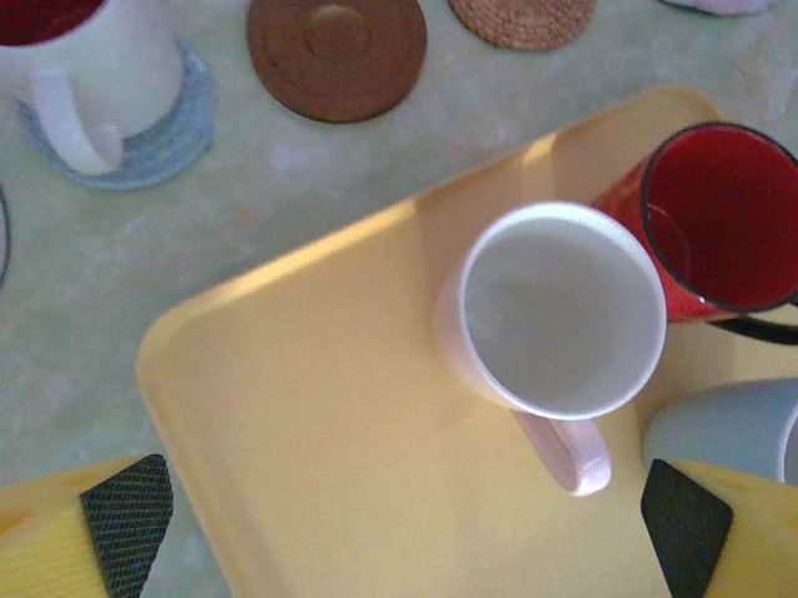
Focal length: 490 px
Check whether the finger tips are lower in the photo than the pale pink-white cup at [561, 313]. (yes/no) Yes
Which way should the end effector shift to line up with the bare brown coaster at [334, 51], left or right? Left
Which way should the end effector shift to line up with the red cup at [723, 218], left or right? Right
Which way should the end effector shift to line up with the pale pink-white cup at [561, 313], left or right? Right
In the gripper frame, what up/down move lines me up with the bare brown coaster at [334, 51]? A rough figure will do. Up 6 cm
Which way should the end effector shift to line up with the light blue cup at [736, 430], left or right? Right
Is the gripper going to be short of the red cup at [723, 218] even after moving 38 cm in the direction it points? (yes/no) No
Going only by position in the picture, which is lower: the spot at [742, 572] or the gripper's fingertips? The spot at [742, 572]
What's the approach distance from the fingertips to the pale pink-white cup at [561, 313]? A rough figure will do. About 14 cm
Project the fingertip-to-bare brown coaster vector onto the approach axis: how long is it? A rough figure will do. About 26 cm
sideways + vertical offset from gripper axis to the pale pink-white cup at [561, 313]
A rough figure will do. Right 8 cm and down 5 cm
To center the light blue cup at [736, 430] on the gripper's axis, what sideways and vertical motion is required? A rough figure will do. Right 14 cm and down 7 cm
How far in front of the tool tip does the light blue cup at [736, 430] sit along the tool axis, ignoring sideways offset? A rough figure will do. About 8 cm
